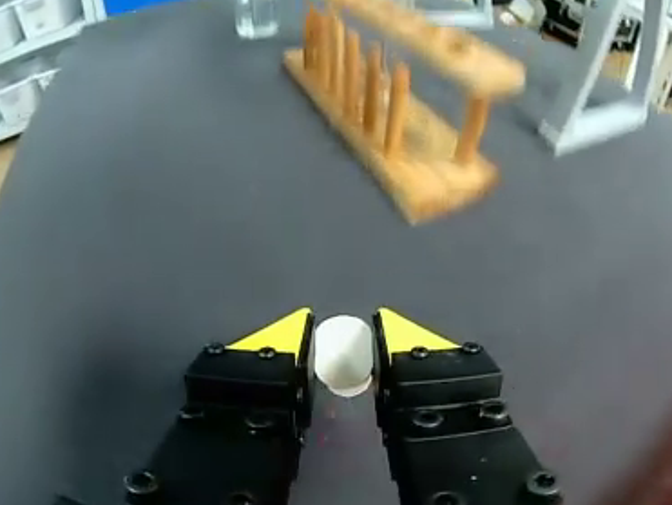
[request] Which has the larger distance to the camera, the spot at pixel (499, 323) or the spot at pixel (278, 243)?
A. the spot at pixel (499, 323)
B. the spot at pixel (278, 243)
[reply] B. the spot at pixel (278, 243)
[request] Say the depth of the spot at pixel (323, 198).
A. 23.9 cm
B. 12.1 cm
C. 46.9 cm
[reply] A. 23.9 cm
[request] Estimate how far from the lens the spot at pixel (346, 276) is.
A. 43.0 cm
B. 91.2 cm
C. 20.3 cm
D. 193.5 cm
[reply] C. 20.3 cm
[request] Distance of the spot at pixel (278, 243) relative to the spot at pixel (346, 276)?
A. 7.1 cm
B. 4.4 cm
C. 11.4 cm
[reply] B. 4.4 cm
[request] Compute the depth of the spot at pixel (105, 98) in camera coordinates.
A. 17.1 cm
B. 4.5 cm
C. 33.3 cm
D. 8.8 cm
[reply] C. 33.3 cm
